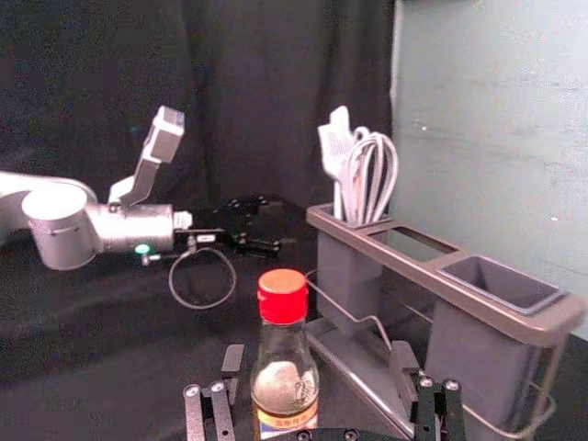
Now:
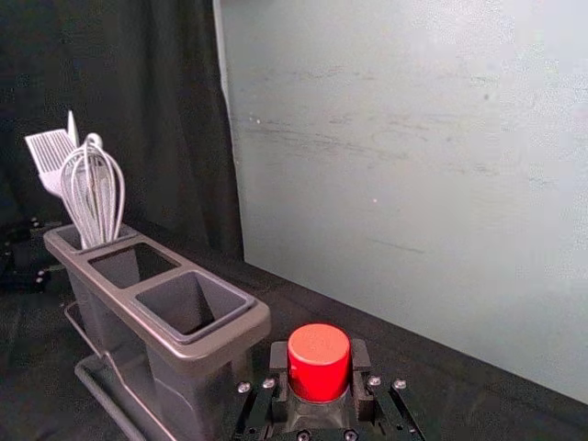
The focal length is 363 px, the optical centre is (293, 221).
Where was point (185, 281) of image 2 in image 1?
[469, 264]
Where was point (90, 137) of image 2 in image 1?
[359, 130]
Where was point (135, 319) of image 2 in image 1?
[456, 288]
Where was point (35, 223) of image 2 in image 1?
[263, 201]
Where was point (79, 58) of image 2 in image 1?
[274, 62]
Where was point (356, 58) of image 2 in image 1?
[560, 67]
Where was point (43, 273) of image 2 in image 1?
[278, 243]
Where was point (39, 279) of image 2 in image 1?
[275, 248]
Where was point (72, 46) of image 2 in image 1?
[271, 51]
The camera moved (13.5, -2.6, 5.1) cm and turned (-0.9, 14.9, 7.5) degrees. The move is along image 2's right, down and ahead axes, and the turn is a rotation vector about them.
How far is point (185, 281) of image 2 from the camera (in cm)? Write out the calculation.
In image 1: (469, 264)
Lens distortion: small
Corrected for the turn = (469, 264) rotated by (0.9, -14.9, -7.5) degrees = (367, 239)
Disparity in x = 367 - 185 = 182 px
Pixels from centre = 367 - 293 = 74 px
Depth = (focal length * move right - pixels from centre * move ahead) / disparity = (363 * 13.5 - 74 * 5.1) / 182 = (4900.5 - 377.4) / 182 = 4523.1 / 182 = 24.9 cm
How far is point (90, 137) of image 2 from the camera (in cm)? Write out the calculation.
In image 1: (359, 130)
Lens distortion: small
Corrected for the turn = (359, 130) rotated by (0.9, -14.9, -7.5) degrees = (251, 123)
Disparity in x = 251 - 90 = 161 px
Pixels from centre = 251 - 293 = -42 px
Depth = (focal length * move right - pixels from centre * move ahead) / disparity = (363 * 13.5 - (-42) * 5.1) / 161 = (4900.5 - (-214.2)) / 161 = 5114.7 / 161 = 31.8 cm
